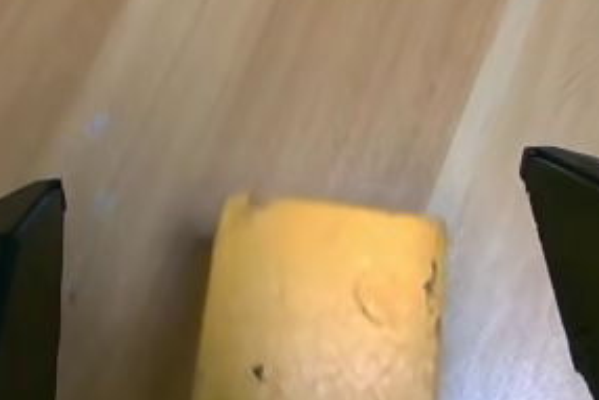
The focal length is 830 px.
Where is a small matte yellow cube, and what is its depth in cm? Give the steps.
Location: (321, 325)
Edge pixels: (204, 311), (438, 345)
Span in the image = sqrt((438 - 204)^2 + (345 - 311)^2) = 236 px
Actual span: about 4.0 cm
Distance = focal length * actual span / span in the image = 830 * 4.0 / 236 = 14.1 cm
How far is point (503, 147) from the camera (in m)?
0.19
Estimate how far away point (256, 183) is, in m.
0.19
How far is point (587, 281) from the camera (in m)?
0.10
